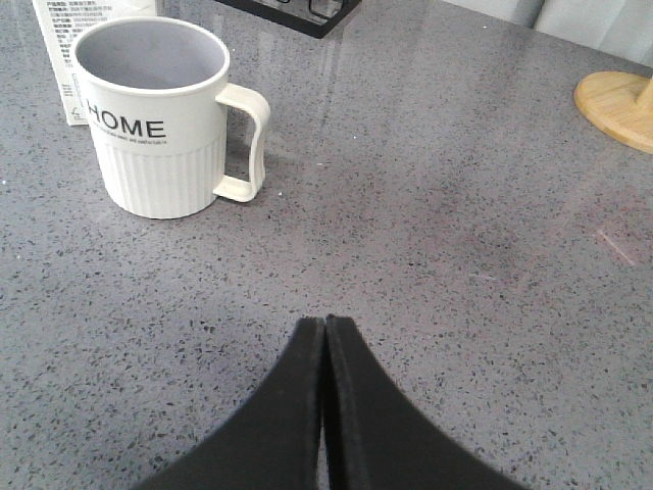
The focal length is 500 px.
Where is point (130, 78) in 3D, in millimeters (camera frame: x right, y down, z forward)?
(-120, -96, 315)

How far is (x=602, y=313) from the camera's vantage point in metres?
0.323

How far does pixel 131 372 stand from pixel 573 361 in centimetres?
24.4

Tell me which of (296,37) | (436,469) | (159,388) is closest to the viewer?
(436,469)

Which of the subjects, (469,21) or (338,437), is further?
(469,21)

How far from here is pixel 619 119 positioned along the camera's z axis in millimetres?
469

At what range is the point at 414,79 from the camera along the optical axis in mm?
482

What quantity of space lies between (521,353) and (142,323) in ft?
0.698

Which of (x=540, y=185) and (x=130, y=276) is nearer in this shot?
(x=130, y=276)

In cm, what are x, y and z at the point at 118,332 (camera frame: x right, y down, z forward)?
(-10.6, 5.1, 26.2)

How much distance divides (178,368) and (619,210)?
0.346 m

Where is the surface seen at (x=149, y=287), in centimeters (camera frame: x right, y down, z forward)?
(-9.8, 3.0, 28.3)

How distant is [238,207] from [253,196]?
2.2cm

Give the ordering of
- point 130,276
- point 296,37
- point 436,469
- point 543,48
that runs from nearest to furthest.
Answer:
point 436,469 < point 130,276 < point 296,37 < point 543,48

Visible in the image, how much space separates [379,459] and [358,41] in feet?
1.665

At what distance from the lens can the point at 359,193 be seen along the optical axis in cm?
36.3

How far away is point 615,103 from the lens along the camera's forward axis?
1.601 feet

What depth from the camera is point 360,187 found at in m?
0.367

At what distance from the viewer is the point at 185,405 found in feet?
0.793

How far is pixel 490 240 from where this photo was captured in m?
0.350

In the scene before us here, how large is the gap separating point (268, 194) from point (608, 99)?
361mm

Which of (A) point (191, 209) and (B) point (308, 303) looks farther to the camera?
(A) point (191, 209)

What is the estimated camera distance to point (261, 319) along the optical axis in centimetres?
28.0
